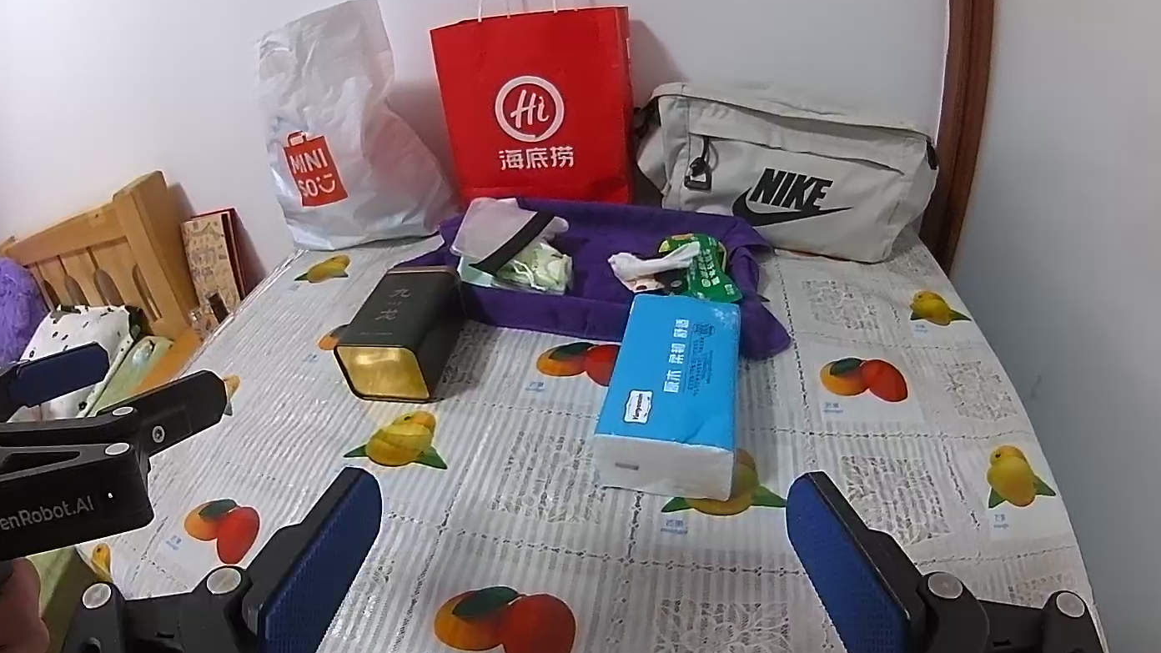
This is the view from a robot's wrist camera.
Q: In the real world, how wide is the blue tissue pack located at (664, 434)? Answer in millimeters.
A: About 84 mm
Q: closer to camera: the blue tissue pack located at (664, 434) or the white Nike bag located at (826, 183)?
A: The blue tissue pack
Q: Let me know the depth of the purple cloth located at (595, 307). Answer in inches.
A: About 18.0 in
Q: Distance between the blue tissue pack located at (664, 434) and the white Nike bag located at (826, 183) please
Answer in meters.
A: About 0.392 m
